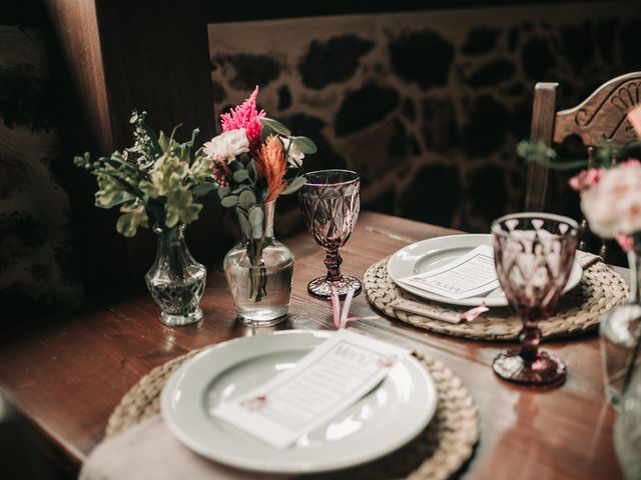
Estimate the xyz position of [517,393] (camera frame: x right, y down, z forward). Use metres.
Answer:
(0.25, 0.20, 0.81)

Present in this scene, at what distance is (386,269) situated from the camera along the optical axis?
3.90 ft

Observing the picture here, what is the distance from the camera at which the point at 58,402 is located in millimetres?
841

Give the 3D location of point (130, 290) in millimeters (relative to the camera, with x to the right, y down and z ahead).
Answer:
(-364, 97, 1207)

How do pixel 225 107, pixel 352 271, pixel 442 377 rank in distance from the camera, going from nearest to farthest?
pixel 442 377 → pixel 352 271 → pixel 225 107

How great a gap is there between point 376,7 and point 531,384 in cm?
189

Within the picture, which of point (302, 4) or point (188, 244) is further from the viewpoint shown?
point (302, 4)

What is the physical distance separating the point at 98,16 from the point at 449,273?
0.79 m

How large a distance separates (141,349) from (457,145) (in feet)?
7.06

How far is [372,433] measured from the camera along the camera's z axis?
0.69m

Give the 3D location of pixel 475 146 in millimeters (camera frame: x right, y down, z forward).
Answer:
(705, -427, 2869)

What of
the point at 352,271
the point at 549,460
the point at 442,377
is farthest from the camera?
the point at 352,271

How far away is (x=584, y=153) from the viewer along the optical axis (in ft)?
9.82

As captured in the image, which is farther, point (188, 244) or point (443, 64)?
point (443, 64)

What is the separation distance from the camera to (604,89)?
1412 mm

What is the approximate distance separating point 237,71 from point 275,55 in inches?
7.3

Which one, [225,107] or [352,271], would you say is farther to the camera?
[225,107]

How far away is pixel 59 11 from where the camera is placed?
48.5 inches

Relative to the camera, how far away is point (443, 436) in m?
0.71

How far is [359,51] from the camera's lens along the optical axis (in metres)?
2.34

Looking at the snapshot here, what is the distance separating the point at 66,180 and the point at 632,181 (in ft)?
3.80

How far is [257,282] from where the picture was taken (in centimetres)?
101

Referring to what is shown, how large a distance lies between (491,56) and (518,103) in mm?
253
